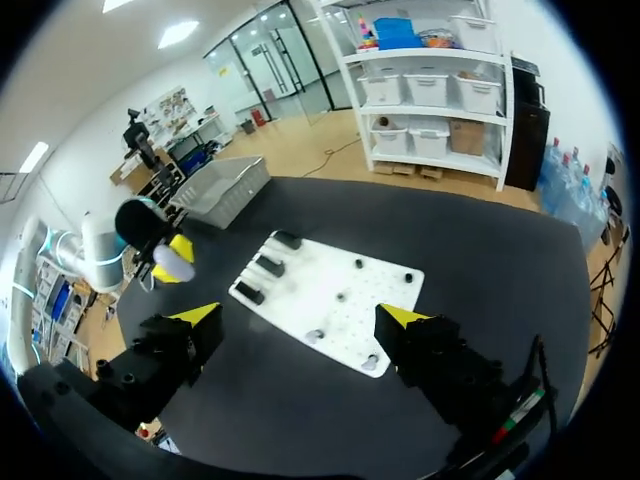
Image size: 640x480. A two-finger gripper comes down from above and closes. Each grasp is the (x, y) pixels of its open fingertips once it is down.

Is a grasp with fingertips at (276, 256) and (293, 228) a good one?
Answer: Yes

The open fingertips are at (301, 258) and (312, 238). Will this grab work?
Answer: No

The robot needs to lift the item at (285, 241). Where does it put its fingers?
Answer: [[271, 242], [309, 243]]

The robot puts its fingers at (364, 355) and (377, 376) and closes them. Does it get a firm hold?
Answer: Yes

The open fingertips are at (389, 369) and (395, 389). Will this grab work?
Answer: No

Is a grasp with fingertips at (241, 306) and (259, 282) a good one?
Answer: Yes

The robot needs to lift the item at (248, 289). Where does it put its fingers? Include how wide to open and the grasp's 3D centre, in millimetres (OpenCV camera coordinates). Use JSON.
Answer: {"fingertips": [[246, 305], [259, 285]], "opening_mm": 42, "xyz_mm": [-92, 105, 338]}

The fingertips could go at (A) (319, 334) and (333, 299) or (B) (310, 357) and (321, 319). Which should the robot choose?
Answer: B

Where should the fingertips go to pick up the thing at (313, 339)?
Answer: [[311, 357], [322, 319]]

